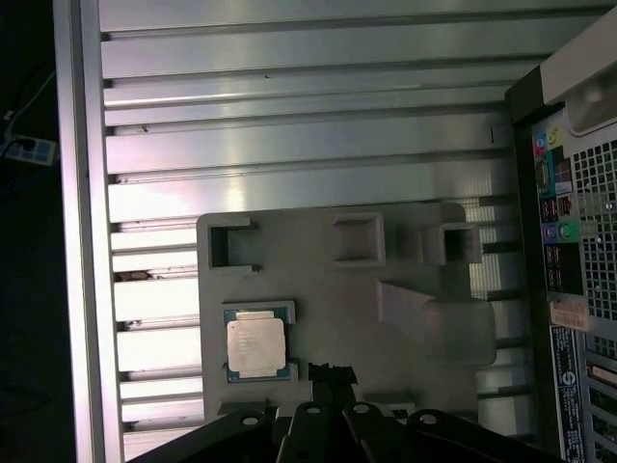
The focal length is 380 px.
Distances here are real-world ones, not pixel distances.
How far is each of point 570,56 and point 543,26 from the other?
0.380 ft

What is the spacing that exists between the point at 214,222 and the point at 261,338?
0.306 ft

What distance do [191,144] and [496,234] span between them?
263mm

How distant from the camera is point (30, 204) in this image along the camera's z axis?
110.1cm

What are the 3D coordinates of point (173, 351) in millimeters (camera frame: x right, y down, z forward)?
(-108, 92, 304)

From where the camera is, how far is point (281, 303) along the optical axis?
0.951 ft

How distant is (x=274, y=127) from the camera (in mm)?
314

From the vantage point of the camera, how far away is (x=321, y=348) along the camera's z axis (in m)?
0.302

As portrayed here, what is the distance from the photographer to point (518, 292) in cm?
31.5

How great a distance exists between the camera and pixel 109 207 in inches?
12.08

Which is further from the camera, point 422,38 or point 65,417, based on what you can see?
point 65,417

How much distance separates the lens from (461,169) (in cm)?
31.8

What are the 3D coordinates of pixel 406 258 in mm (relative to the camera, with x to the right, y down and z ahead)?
(79, 18, 308)

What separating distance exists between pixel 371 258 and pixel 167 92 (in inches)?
8.44

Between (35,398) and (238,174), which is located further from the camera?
(35,398)

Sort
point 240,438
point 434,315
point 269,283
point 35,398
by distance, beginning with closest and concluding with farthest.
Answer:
point 240,438
point 434,315
point 269,283
point 35,398

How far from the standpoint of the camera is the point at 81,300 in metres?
0.303
